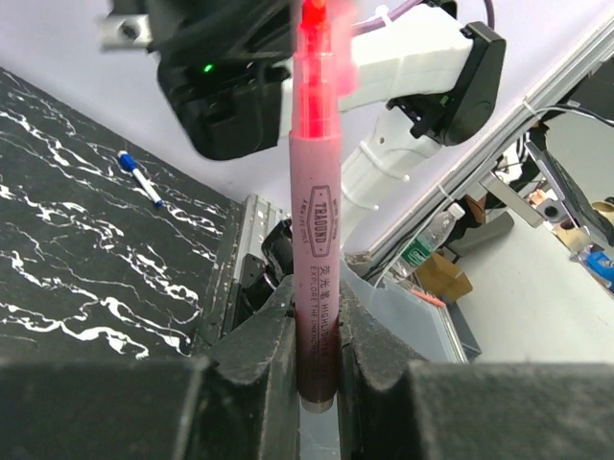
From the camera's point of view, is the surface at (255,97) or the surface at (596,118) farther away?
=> the surface at (596,118)
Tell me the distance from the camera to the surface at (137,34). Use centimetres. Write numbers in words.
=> fifteen centimetres
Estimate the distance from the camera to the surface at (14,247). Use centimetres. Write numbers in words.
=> forty-three centimetres
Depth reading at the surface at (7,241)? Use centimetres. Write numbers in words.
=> forty-three centimetres
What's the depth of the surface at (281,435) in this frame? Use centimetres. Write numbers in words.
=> seven centimetres
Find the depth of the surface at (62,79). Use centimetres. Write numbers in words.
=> sixty-eight centimetres
